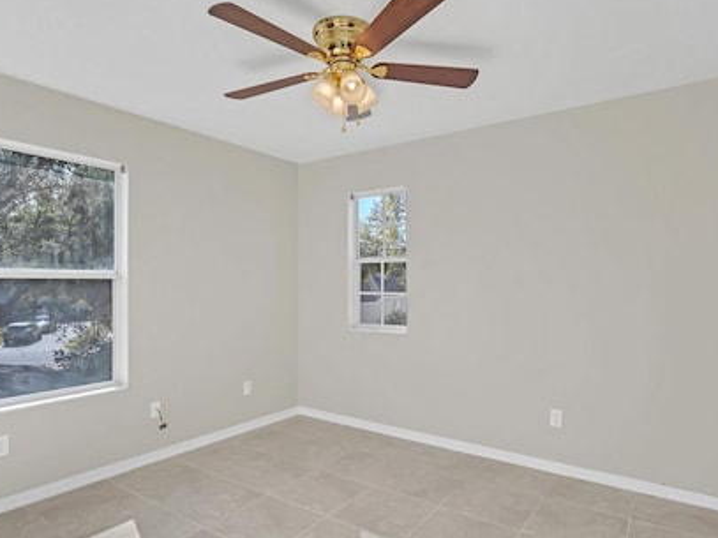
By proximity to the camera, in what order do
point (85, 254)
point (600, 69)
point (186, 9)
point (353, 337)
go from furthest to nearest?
1. point (353, 337)
2. point (85, 254)
3. point (600, 69)
4. point (186, 9)

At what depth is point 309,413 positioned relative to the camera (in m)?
4.62

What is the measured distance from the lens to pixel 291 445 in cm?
381

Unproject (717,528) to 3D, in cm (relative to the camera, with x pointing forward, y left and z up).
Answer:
(246, -194, -140)

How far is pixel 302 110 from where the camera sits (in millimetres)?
3332

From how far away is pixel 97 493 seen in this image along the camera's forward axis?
2.96 metres

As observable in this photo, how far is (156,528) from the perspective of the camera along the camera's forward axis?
2.53 m

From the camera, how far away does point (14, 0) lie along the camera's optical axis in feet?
6.87

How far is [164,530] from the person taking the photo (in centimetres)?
251

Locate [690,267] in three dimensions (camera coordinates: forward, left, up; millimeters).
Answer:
(2790, -2006, 7)

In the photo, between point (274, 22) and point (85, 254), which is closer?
point (274, 22)

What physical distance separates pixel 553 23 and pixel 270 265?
3093 millimetres

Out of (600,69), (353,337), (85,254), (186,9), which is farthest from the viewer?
(353,337)

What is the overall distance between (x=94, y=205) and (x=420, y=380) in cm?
279

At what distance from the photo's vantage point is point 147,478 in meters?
3.17

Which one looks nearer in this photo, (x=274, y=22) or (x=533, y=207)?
(x=274, y=22)

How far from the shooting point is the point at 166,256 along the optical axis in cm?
363

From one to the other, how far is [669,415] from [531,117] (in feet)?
7.18

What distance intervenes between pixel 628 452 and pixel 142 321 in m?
3.46

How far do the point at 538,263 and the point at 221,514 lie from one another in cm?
263

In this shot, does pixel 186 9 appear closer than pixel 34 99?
Yes

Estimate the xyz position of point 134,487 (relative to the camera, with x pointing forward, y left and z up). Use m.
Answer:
(3.03, 1.45, -1.42)

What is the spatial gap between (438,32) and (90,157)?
2407mm
